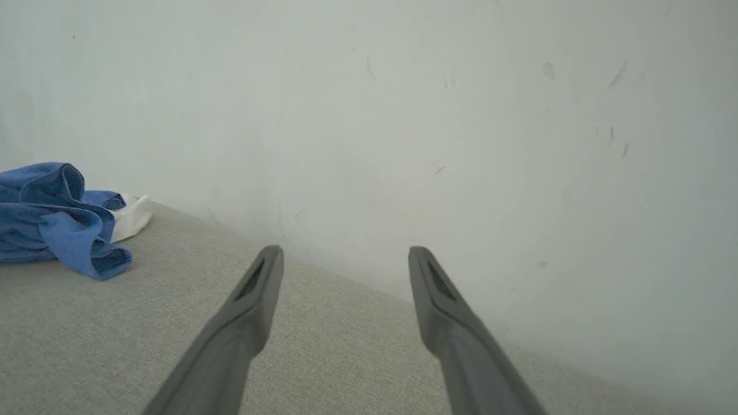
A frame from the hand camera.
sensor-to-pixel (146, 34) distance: 54 centimeters
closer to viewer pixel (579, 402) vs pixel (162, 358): pixel (162, 358)
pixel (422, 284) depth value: 9 centimeters
